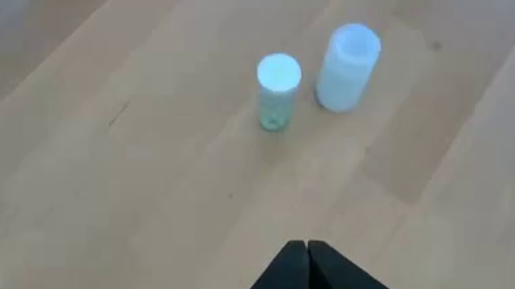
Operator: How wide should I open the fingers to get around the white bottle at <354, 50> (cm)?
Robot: ~3.1 cm.
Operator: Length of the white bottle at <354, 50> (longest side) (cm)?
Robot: ~6.3 cm.
